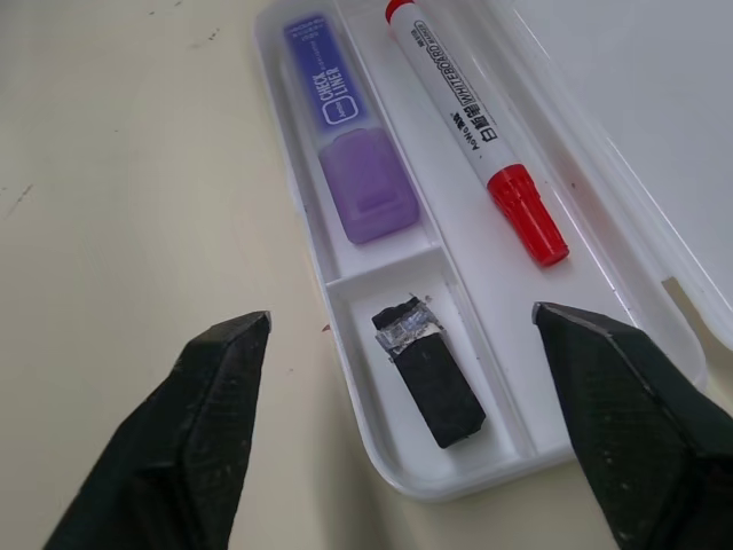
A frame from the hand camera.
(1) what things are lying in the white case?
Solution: there's a red and white whiteboard marker, a purple check liner and a small black block with a torn clear and silvery wrapper.
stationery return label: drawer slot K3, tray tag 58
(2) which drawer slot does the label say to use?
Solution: the label says drawer slot K3.
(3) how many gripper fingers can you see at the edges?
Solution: there are two gripper fingers in view.
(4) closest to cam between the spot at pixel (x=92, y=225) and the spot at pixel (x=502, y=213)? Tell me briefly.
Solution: Looks like the spot at pixel (x=502, y=213).
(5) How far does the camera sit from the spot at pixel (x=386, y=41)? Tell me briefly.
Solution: Somewhere near 19.0 cm.
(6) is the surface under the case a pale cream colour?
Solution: yes, the surface is a pale cream colour.
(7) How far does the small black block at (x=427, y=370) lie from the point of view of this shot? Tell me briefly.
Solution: Roughly 12.6 cm from the viewpoint.
